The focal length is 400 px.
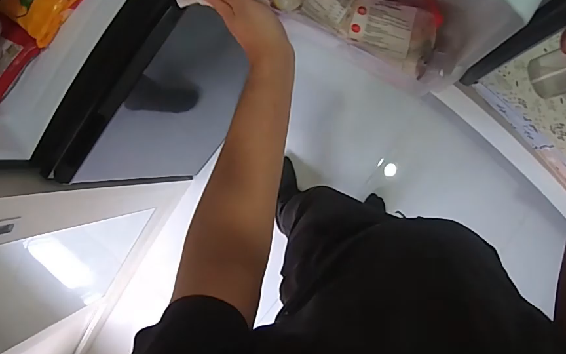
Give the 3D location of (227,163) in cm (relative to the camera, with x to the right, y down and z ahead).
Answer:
(-5.8, -1.4, 41.6)

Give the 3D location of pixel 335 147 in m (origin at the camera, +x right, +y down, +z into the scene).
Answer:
(0.188, -0.105, 1.428)

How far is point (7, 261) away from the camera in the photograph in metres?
1.626

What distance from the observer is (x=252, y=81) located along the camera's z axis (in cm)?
44.0

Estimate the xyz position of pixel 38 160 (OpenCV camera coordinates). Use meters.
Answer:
(-0.449, -0.037, 0.646)

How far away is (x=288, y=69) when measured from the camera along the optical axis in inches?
17.81

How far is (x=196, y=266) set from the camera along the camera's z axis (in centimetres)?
37.6

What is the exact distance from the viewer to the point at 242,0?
1.411 ft

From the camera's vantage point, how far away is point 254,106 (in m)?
0.429

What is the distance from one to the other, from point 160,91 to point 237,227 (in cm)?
104.2

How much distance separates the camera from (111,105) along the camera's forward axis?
67.9cm

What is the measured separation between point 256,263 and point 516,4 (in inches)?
13.33

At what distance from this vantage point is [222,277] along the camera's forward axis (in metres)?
0.372

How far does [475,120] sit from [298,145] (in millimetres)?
616

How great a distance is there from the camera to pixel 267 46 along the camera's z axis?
17.00 inches
